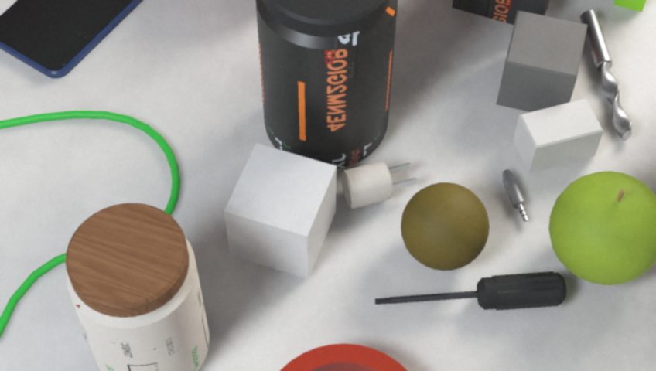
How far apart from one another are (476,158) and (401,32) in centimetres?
12.4

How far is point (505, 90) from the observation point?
31.72 inches

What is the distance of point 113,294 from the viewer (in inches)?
23.86

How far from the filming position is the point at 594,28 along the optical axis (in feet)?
2.776

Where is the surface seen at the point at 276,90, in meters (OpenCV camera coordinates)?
(-0.033, -0.061, 0.733)

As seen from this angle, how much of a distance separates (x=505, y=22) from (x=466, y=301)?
240mm

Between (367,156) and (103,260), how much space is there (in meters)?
0.236

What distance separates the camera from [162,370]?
2.198 feet

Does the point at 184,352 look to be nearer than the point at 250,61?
Yes

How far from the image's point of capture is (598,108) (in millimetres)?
822

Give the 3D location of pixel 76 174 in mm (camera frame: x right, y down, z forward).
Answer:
(-173, -8, 789)

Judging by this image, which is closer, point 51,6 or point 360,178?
point 360,178

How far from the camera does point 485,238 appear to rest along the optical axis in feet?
2.368

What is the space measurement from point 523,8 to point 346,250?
0.775 ft

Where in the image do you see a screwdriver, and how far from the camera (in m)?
(503, 292), 0.717 m

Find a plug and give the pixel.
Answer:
(514,193)

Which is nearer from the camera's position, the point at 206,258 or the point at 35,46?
the point at 206,258

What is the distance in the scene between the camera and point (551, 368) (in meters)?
0.712

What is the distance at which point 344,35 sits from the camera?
0.677 m
